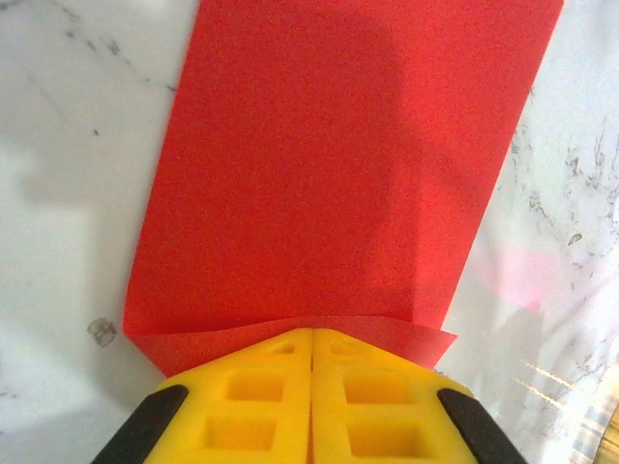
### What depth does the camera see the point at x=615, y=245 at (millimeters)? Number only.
225

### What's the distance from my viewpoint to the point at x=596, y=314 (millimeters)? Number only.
241

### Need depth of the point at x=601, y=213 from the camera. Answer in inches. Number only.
7.6

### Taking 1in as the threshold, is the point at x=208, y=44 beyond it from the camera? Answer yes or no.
Yes.

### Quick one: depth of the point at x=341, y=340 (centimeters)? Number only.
8.1

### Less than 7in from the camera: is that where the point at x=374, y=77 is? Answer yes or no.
Yes.

